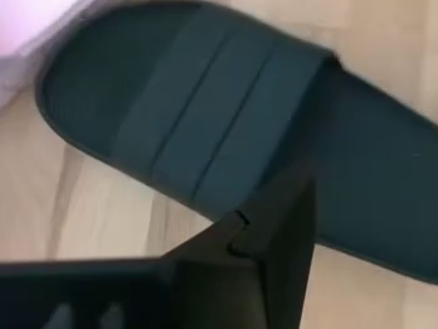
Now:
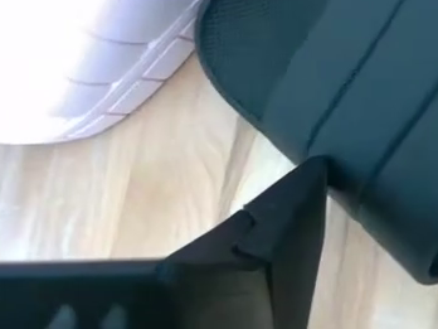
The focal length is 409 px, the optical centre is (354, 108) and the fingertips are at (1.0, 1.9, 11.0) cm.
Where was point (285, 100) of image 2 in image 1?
[128, 139]
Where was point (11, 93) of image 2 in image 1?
out of view
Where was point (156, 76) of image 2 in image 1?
out of view
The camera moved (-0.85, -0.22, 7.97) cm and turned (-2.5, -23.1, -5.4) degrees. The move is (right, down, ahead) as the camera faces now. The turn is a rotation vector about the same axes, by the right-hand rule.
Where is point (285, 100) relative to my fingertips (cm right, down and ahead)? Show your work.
Same point in image 1: (128, 139)
Lens distortion: too large to triangulate
Depth ≈ 11.5 cm
Right of the camera = (x − centre x) × depth ÷ focal length = (285 − 354) × 11.5 ÷ 409 = -1.9 cm
Down from the camera = (y − centre y) × depth ÷ focal length = (100 − 108) × 11.5 ÷ 409 = -0.2 cm
Offset = (right, down, depth) − fingertips = (-1.9, -0.2, 11.5) − (1.0, 1.9, 11.0) = (-2.9, -2.1, 0.5) cm
Between the fingers? no
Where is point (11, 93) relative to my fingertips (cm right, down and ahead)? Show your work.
Same point in image 1: out of view, so can't triangulate
Depth ≈ 15.5 cm
Right of the camera ≈ -13.2 cm
Down from the camera ≈ -0.6 cm
Offset = (right, down, depth) − fingertips = (-13.2, -0.6, 15.5) − (1.0, 1.9, 11.0) = (-14.2, -2.5, 4.5) cm
Between the fingers? no
